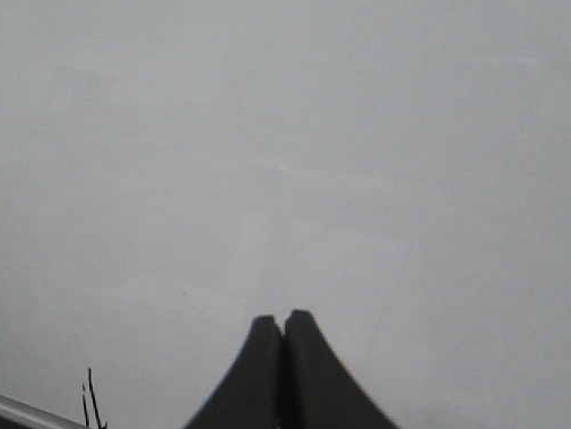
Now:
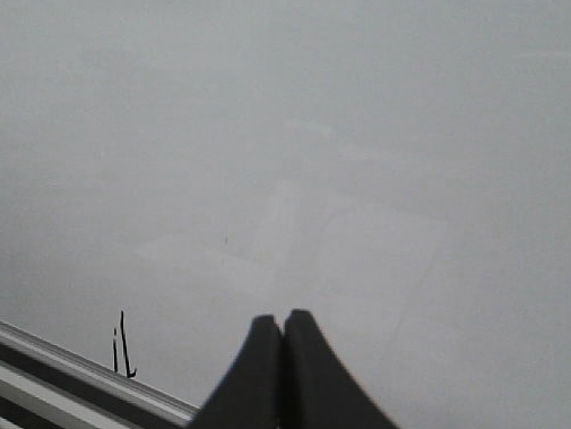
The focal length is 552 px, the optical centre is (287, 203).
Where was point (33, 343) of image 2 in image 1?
[3, 403]
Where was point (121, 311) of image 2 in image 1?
[88, 368]
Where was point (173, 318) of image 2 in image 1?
[140, 370]
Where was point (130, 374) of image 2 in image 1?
[101, 427]
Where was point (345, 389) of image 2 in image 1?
on the gripper
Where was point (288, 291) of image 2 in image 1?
hidden
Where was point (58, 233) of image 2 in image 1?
[21, 293]
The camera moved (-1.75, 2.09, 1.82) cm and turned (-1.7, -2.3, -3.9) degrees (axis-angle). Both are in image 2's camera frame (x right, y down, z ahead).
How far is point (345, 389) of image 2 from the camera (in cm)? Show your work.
In image 1: it moves with the camera, so can't triangulate
Depth by eye ≈ 8.4 cm
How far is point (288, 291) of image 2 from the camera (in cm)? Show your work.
In image 1: hidden, so can't triangulate
Depth by eye ≈ 36.3 cm
